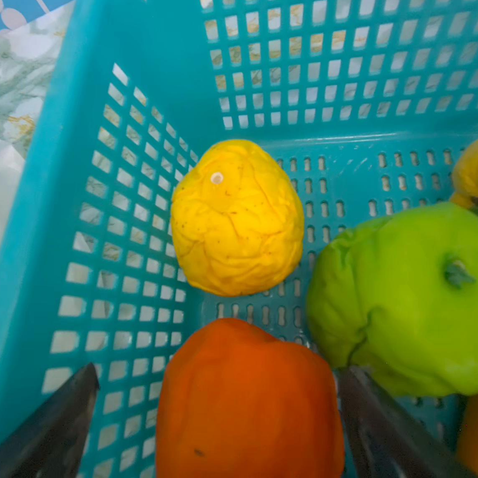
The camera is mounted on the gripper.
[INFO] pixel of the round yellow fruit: [236, 216]
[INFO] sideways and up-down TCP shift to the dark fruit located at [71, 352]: not in the image
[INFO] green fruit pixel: [417, 298]
